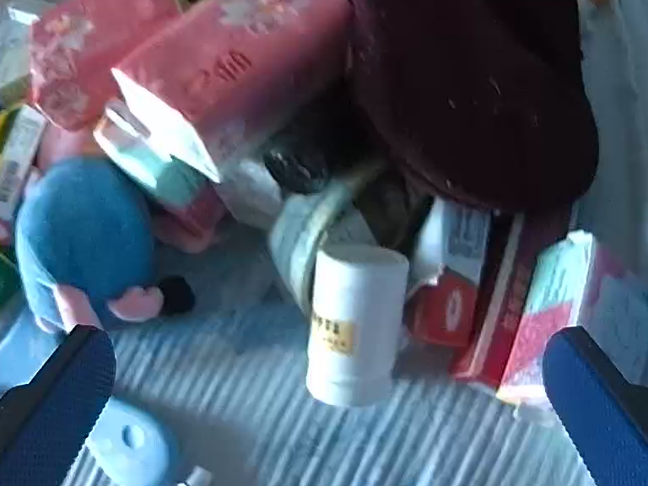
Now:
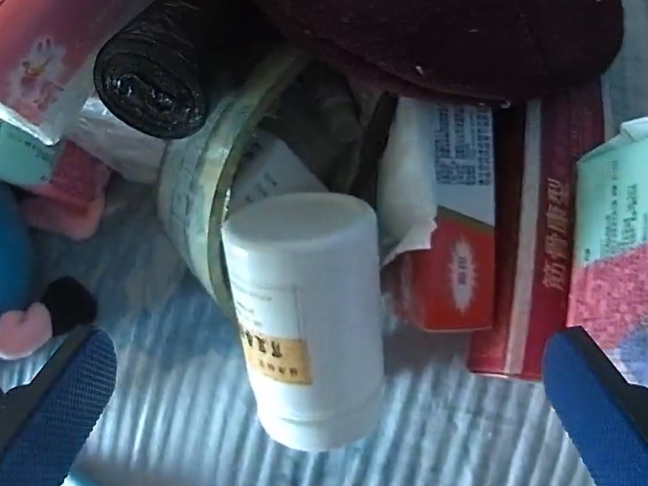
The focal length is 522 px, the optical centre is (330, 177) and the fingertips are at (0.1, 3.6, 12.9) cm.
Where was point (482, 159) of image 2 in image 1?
[478, 243]
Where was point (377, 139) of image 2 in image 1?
[417, 221]
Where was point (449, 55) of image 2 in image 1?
[471, 178]
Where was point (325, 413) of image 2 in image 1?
[357, 379]
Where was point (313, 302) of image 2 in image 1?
[366, 304]
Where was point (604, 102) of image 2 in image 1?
[571, 220]
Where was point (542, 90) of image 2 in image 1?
[527, 208]
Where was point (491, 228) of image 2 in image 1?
[476, 285]
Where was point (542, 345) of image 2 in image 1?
[499, 362]
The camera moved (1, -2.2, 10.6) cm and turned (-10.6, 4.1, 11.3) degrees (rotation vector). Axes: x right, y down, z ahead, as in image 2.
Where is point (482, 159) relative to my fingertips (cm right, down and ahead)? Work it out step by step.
In image 1: (478, 243)
Lens distortion: small
With the camera's turn undone = (478, 243) rotated by (10.6, -4.1, -11.3) degrees = (439, 120)
Disparity in x = 439 − 482 = -43 px
Pixels from centre = 439 − 330 = 109 px
Depth = (focal length × move right − pixels from centre × move ahead) ÷ disparity = (522 × 1 − 109 × 10.6) ÷ (-43) = (522 − 1155.4) ÷ (-43) = -633.4 ÷ (-43) = 14.7 cm
Right of the camera = (x − centre x) × depth ÷ focal length = (482 − 330) × 14.7 ÷ 522 = 4.3 cm
Down from the camera = (y − centre y) × depth ÷ focal length = (159 − 177) × 14.7 ÷ 522 = -0.5 cm
Offset = (right, down, depth) − fingertips = (4.3, -0.5, 14.7) − (0.1, 3.6, 12.9) = (4.2, -4.1, 1.8) cm
Between the fingers? no
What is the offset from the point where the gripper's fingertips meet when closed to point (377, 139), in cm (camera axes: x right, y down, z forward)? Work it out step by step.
In image 1: (417, 221)
Lens distortion: small
With the camera's turn undone = (417, 221) rotated by (10.6, -4.1, -11.3) degrees = (377, 111)
Disparity in y = 111 − 139 = -28 px
Pixels from centre = 111 − 177 = -66 px
Depth = (focal length × move down − pixels from centre × move ahead) ÷ disparity = (522 × (-2.2) − (-66) × 10.6) ÷ (-28) = (-1148.4 − (-699.6)) ÷ (-28) = -448.8 ÷ (-28) = 16.0 cm
Right of the camera = (x − centre x) × depth ÷ focal length = (377 − 330) × 16.0 ÷ 522 = 1.4 cm
Down from the camera = (y − centre y) × depth ÷ focal length = (139 − 177) × 16.0 ÷ 522 = -1.2 cm
Offset = (right, down, depth) − fingertips = (1.4, -1.2, 16.0) − (0.1, 3.6, 12.9) = (1.3, -4.8, 3.1) cm
Between the fingers? no
